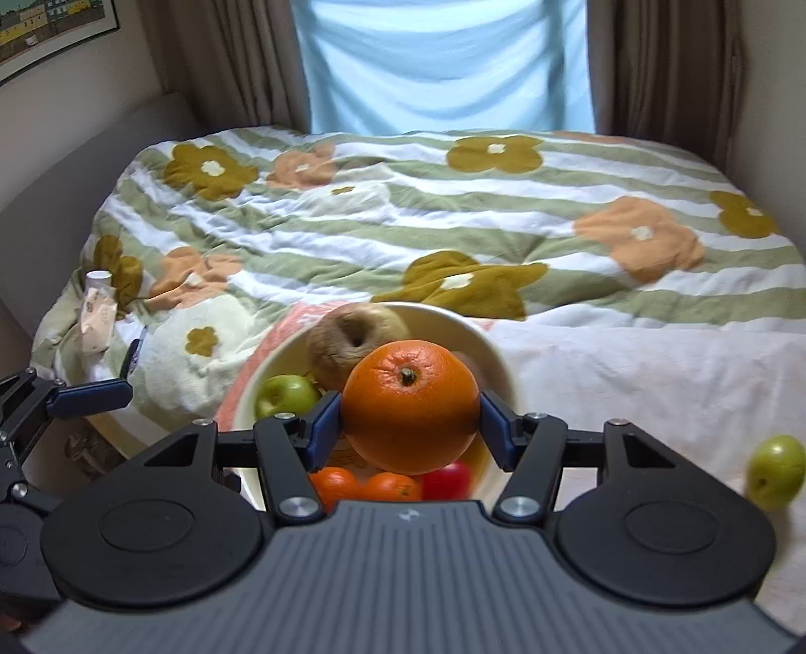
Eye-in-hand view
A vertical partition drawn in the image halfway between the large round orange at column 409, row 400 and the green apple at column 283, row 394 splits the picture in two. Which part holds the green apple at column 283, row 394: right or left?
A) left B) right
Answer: A
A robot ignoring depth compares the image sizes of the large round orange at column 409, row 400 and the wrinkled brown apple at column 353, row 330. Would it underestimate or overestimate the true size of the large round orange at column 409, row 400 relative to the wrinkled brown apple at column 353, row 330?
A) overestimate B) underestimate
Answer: A
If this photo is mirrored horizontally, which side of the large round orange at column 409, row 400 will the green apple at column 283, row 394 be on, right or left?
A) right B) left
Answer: A
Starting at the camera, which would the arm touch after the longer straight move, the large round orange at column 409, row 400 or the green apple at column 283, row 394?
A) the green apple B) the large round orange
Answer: A
